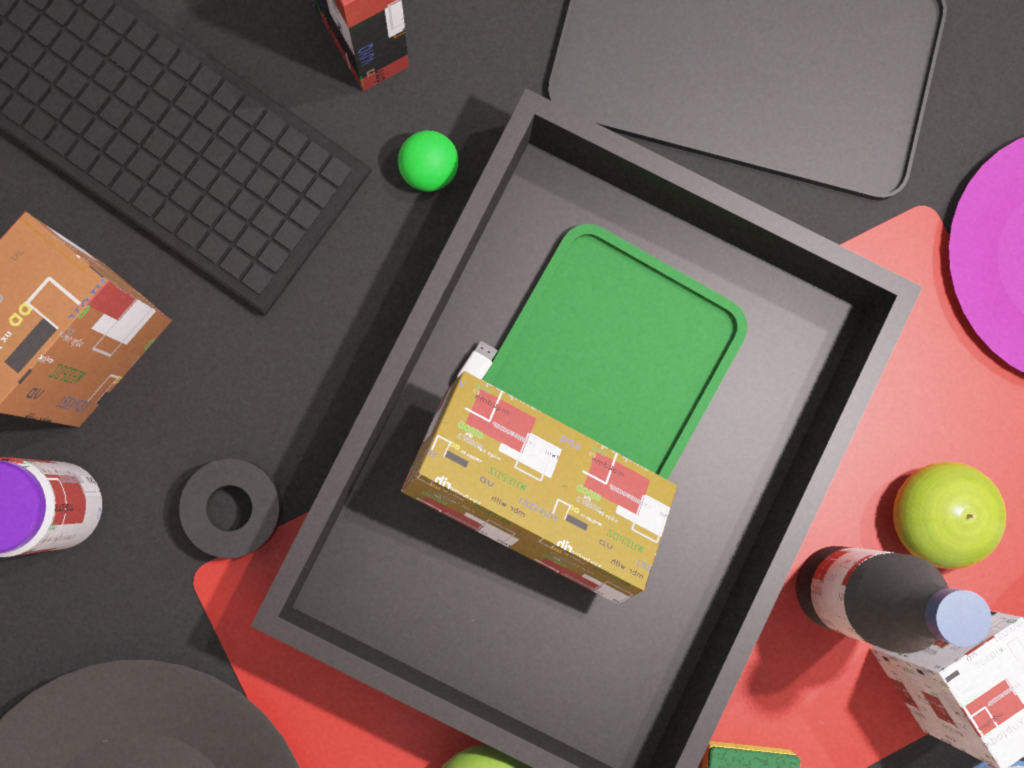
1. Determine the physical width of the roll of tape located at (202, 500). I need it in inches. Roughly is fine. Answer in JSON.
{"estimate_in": 3}
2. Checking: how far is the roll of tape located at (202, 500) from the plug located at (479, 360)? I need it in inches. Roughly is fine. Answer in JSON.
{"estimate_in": 8}
